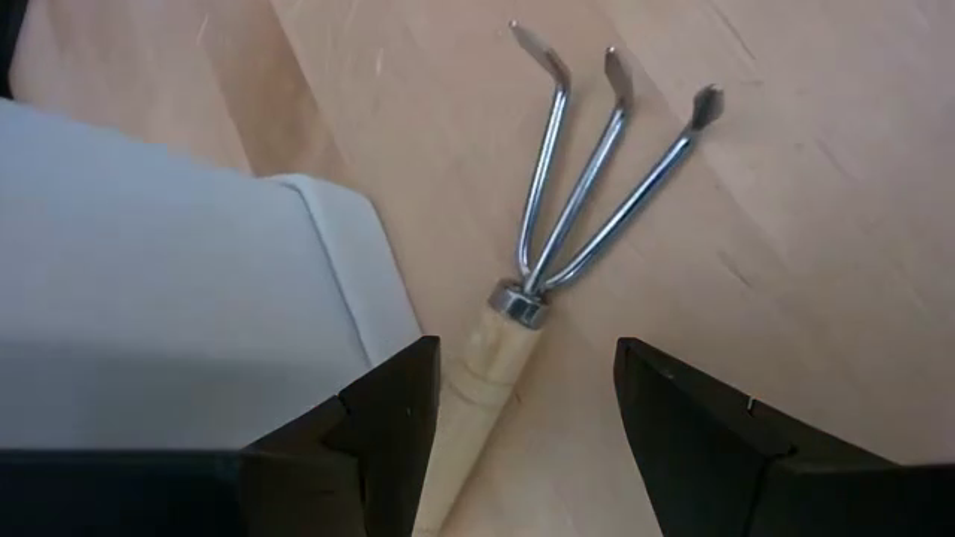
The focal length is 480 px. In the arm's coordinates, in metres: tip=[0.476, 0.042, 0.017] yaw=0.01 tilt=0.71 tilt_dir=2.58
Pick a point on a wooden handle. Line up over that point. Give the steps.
Wooden handle: pixel (478, 372)
Where the gripper would land: (565, 346)
Error right in the image ≈ -0.017 m
Error up in the image ≈ -0.006 m
Image right, in the arm's axes = (cos(yaw), sin(yaw)) = (cos(0.01), sin(0.01)) = (1.000, 0.010)
Image up, in the arm's axes = (-sin(yaw), cos(yaw)) = (-0.010, 1.000)
Move = error right · image right + error up · image up = -0.017 · (1.000, 0.010) + (-0.006) · (-0.010, 1.000) = (-0.017, -0.006) m
New position = tip + move = (0.476, 0.042) + (-0.017, -0.006) = (0.459, 0.036) m
Distance to move = √((-0.017)² + (-0.006)²) = 0.018 m
Lined up to begin with (within 0.02 m)? 0.018 < 0.02, so yes
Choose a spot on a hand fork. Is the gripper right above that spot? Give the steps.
Hand fork: pixel (518, 305)
Where the gripper would land: (565, 346)
Error right in the image ≈ -0.007 m
Error up in the image ≈ 0.011 m
Image right, in the arm's axes = (cos(yaw), sin(yaw)) = (cos(0.01), sin(0.01)) = (1.000, 0.010)
Image up, in the arm's axes = (-sin(yaw), cos(yaw)) = (-0.010, 1.000)
Move = error right · image right + error up · image up = -0.007 · (1.000, 0.010) + 0.011 · (-0.010, 1.000) = (-0.007, 0.011) m
New position = tip + move = (0.476, 0.042) + (-0.007, 0.011) = (0.469, 0.053) m
Distance to move = √((-0.007)² + 0.011²) = 0.013 m
Lined up (within 0.02 m)? 0.013 < 0.02, so yes
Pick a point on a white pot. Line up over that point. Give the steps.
White pot: pixel (178, 299)
Where the gripper would land: (565, 346)
Error right in the image ≈ -0.051 m
Error up in the image ≈ 0.014 m
Image right, in the arm's axes = (cos(yaw), sin(yaw)) = (cos(0.01), sin(0.01)) = (1.000, 0.010)
Image up, in the arm's axes = (-sin(yaw), cos(yaw)) = (-0.010, 1.000)
Move = error right · image right + error up · image up = -0.051 · (1.000, 0.010) + 0.014 · (-0.010, 1.000) = (-0.051, 0.013) m
New position = tip + move = (0.476, 0.042) + (-0.051, 0.013) = (0.425, 0.055) m
Distance to move = √((-0.051)² + 0.013²) = 0.053 m
Lined up to begin with (within 0.02 m)? 0.053 ≥ 0.02, so no
